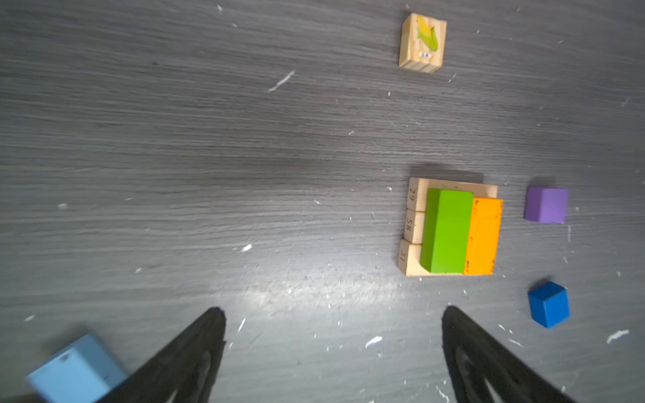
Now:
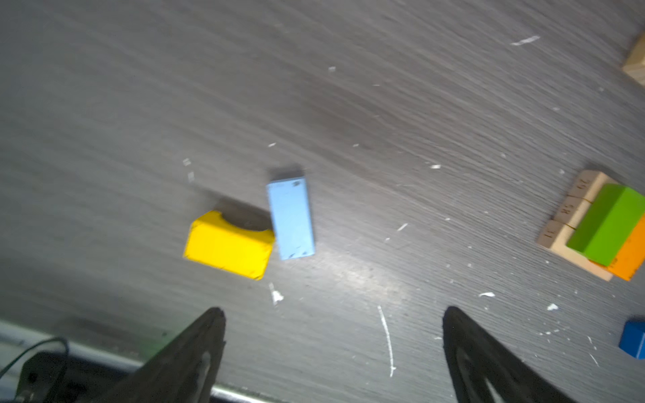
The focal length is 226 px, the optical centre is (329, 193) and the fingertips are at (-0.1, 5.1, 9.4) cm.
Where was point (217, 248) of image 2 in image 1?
out of view
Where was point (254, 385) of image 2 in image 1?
out of view
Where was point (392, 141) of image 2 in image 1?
[181, 246]
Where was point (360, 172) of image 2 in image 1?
[159, 294]
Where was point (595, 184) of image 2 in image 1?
[419, 193]
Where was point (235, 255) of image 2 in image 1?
out of view
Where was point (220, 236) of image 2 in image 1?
out of view
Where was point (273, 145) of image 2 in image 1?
[32, 318]
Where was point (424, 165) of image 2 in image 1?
[233, 252]
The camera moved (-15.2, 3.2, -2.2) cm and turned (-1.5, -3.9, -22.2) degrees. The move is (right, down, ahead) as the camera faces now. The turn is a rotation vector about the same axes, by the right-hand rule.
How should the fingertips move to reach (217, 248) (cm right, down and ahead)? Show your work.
Same point in image 1: out of view, so can't triangulate
Depth by eye ≈ 16.4 cm
Right of the camera ≈ -8.1 cm
Down from the camera ≈ 3.8 cm
From the fingertips = (right, down, depth) - fingertips = (-8.1, 3.8, 16.4) - (-0.1, 5.1, 9.4) = (-8.0, -1.3, 7.0) cm
Between the fingers? no
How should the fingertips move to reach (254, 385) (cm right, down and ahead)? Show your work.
Same point in image 1: out of view, so can't triangulate
Depth by eye ≈ 21.9 cm
Right of the camera ≈ -7.3 cm
Down from the camera ≈ 17.5 cm
From the fingertips = (right, down, depth) - fingertips = (-7.3, 17.5, 21.9) - (-0.1, 5.1, 9.4) = (-7.2, 12.4, 12.5) cm
Between the fingers? no
